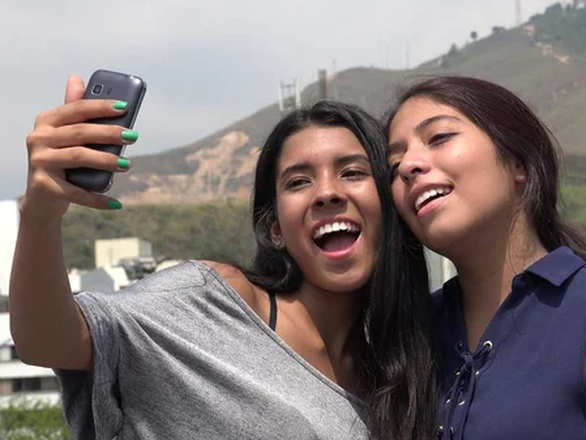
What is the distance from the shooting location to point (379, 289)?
151 inches

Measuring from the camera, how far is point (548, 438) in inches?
122

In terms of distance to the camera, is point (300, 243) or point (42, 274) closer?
point (42, 274)

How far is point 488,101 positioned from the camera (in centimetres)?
355

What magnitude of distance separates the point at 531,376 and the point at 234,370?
0.78m

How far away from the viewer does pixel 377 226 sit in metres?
3.81

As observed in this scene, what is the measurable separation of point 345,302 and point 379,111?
0.61m

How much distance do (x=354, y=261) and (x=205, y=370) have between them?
25.2 inches

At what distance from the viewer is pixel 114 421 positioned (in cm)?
331

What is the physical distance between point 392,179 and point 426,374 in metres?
0.58

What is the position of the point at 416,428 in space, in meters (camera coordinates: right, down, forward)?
(0.34, 0.58, 3.54)

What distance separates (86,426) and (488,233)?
119 centimetres

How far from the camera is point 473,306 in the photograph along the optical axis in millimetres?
3635

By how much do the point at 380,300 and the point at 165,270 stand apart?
69 centimetres

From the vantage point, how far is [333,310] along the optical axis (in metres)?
3.95

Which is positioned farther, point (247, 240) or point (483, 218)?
point (247, 240)

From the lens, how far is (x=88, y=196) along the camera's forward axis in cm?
268

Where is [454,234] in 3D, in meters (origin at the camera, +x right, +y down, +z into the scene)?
(0.44, 0.04, 3.44)

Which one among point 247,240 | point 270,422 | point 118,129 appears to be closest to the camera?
point 118,129

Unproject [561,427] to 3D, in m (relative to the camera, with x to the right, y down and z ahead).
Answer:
(0.65, 0.50, 3.09)

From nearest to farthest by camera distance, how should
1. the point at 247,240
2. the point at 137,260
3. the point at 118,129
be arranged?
the point at 118,129 < the point at 247,240 < the point at 137,260

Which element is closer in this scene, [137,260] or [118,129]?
[118,129]

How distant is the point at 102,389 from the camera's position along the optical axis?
3197mm
